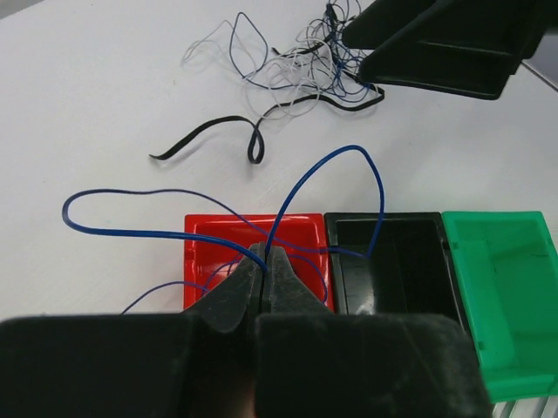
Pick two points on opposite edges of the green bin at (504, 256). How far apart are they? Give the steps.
Physical size ~ 17.4 cm
Edge pixels: (494, 212), (538, 395)
Size in pixels = sqrt((538 - 494)**2 + (395 - 212)**2) = 188 px
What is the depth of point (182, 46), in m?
0.438
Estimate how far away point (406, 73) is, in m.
0.203
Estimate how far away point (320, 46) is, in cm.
47.9
